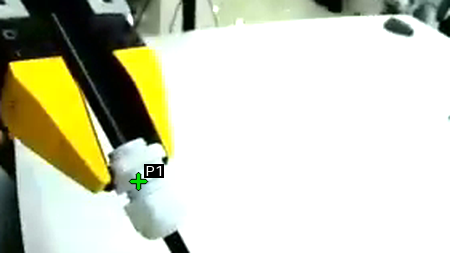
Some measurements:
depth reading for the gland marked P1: 10.4 cm.
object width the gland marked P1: 1.6 cm.
